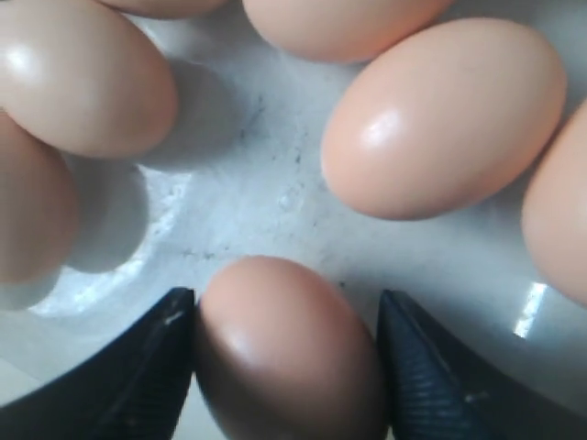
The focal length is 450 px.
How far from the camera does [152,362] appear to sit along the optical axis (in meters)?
0.08

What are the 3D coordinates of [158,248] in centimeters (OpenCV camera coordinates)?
(-4.5, 1.6, 15.4)

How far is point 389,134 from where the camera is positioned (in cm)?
9.6

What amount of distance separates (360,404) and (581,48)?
0.350 ft

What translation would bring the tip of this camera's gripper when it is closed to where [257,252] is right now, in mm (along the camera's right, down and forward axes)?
(-10, -15, 23)

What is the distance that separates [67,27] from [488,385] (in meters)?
0.12

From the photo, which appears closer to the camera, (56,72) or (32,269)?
(56,72)

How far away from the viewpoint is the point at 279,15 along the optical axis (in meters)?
0.11

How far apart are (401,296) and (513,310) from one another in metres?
0.04

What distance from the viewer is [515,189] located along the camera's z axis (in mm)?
124

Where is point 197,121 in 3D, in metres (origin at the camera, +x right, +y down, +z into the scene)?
(-0.031, -0.026, 0.149)

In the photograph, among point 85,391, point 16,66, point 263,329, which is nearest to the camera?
point 85,391

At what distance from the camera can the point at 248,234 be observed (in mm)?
144

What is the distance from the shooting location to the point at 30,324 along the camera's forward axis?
0.554 feet

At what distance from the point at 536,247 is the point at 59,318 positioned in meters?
0.16

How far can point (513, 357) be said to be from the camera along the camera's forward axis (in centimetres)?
12.4

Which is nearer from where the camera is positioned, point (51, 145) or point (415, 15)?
point (415, 15)

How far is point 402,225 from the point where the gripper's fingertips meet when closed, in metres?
0.04

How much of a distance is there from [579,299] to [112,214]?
0.14 metres

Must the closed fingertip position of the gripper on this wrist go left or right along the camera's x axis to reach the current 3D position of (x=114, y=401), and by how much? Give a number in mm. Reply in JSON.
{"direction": "left", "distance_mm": 26}

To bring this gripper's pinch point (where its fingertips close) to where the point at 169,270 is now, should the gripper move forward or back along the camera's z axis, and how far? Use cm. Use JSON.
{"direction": "forward", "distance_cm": 3.2}

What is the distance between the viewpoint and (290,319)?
0.10 m

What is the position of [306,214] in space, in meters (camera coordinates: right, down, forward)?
(0.005, 0.004, 0.139)

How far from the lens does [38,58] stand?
114 mm

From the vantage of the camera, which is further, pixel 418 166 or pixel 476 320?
pixel 476 320

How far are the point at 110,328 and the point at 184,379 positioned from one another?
0.216 feet

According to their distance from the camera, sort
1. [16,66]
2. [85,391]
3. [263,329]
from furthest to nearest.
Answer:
1. [16,66]
2. [263,329]
3. [85,391]
